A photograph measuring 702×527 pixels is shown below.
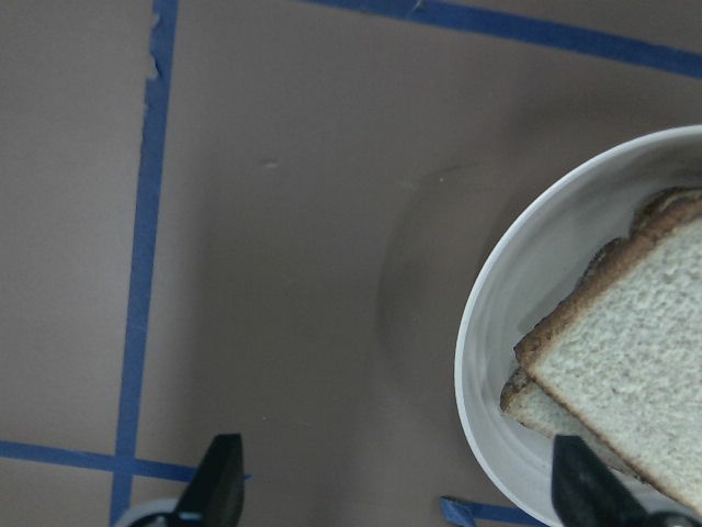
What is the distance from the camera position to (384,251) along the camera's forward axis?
0.23 metres

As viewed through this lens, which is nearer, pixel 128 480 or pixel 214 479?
pixel 214 479

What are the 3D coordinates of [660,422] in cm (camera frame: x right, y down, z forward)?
(13.2, 6.7, 21.8)

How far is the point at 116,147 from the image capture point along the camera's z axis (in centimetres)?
21.7

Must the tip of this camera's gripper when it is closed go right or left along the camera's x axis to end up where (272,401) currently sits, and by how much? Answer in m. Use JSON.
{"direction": "left", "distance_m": 0.053}

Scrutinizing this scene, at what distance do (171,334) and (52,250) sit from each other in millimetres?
64

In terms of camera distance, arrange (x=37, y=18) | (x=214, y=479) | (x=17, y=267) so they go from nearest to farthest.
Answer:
(x=214, y=479), (x=37, y=18), (x=17, y=267)

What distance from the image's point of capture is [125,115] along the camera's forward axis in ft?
0.70

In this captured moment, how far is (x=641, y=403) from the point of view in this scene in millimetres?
218

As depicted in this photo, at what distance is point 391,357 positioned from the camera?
9.77 inches

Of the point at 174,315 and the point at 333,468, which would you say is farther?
the point at 333,468

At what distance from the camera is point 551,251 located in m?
0.24

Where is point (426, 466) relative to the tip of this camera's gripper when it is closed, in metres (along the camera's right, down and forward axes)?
(0.025, 0.047, 0.105)

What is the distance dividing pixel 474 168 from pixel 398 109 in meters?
0.04

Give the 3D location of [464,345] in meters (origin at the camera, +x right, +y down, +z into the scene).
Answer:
(0.048, 0.035, 0.221)

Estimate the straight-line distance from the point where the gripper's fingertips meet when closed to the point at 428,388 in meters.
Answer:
0.10

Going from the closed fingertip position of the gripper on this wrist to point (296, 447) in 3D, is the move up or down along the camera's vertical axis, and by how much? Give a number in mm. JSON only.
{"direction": "down", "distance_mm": 35}

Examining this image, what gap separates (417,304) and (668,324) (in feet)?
0.35

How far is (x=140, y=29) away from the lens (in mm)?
206

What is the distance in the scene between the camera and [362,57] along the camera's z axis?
0.693ft

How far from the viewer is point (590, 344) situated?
221 millimetres

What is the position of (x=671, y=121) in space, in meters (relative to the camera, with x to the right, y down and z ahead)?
(0.139, -0.063, 0.222)

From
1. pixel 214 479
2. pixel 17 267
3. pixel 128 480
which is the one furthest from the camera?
pixel 128 480

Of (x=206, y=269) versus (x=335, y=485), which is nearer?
(x=206, y=269)

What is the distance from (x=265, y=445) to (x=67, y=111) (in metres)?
0.18

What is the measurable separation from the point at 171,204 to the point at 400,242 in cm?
10.3

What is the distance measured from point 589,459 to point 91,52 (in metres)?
0.23
